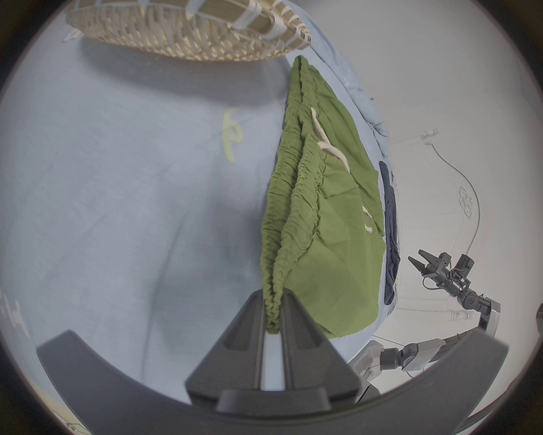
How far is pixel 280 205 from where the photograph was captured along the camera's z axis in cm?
10.9

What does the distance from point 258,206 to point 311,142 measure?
7.8 cm

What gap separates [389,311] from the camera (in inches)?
23.15

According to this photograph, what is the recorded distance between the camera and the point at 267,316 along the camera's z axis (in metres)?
0.074

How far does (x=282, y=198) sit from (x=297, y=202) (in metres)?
0.015

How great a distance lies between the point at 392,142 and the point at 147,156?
168.9 cm

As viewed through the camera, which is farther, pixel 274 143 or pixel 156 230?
pixel 274 143

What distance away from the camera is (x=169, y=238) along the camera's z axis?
7.4 centimetres

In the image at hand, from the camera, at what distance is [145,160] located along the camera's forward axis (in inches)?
2.63

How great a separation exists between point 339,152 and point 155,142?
16.0 centimetres

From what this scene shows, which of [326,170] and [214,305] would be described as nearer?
[214,305]

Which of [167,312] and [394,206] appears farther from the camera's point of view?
[394,206]

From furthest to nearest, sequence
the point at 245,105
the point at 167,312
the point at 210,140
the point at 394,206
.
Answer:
the point at 394,206
the point at 245,105
the point at 210,140
the point at 167,312

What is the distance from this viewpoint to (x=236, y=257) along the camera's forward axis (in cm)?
10.1

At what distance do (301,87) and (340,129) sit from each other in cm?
7.8

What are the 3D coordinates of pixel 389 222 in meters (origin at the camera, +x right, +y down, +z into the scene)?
(0.547, 0.025, 0.568)

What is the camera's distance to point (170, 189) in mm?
77

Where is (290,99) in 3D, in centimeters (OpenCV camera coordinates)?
(2.2, -14.1, 14.6)

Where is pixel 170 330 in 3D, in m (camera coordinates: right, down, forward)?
(-0.061, 0.068, 0.063)

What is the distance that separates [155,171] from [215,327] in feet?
0.353

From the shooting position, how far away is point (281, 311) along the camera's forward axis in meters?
0.071

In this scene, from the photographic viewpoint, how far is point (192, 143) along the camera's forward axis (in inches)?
3.42

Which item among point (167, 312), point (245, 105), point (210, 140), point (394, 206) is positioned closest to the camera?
point (167, 312)
